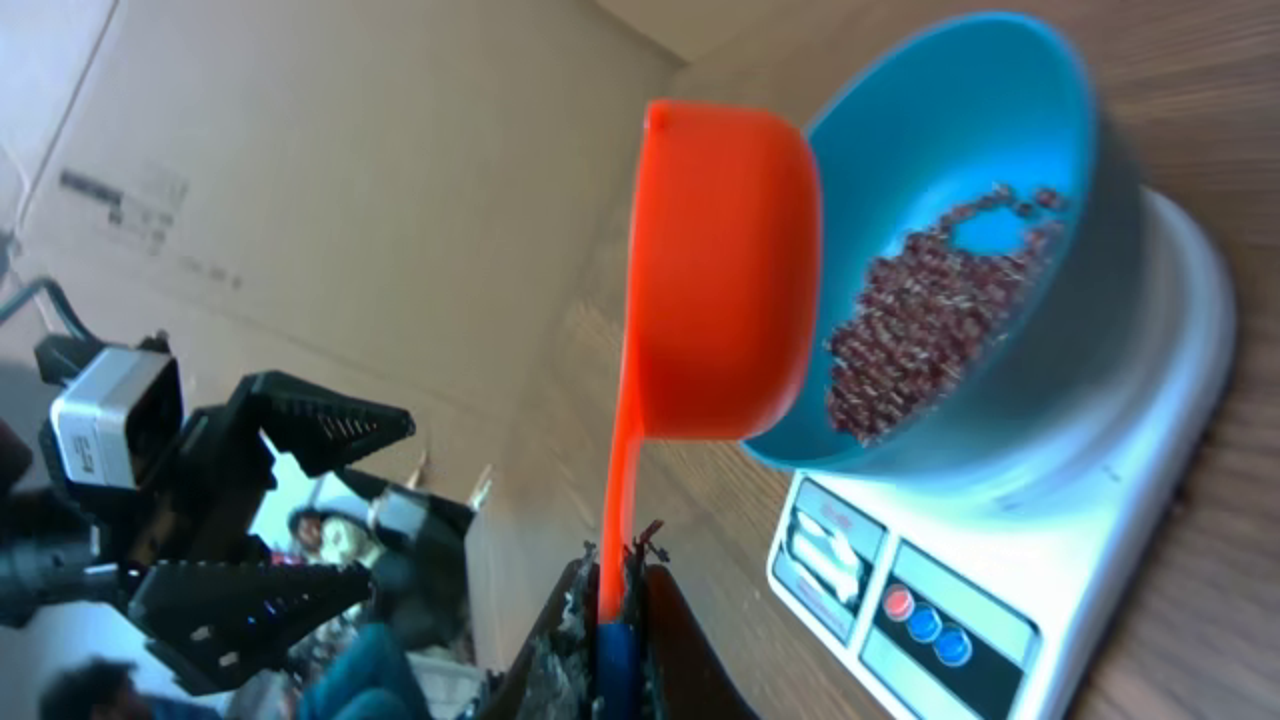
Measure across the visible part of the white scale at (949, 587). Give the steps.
Actual size ≈ 17.9 cm
Opposite edges: (842, 663), (1231, 351)
Size in pixels = sqrt((1231 - 842)^2 + (663 - 351)^2) = 499 px
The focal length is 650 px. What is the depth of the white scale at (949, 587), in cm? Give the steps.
Depth = focal length * actual size / size in pixels = 650 * 17.9 / 499 = 23.3 cm
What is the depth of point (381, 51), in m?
0.876
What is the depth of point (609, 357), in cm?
73.8
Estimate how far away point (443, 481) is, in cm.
108.5
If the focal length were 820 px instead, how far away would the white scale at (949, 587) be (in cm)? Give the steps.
Depth = focal length * actual size / size in pixels = 820 * 17.9 / 499 = 29.4 cm
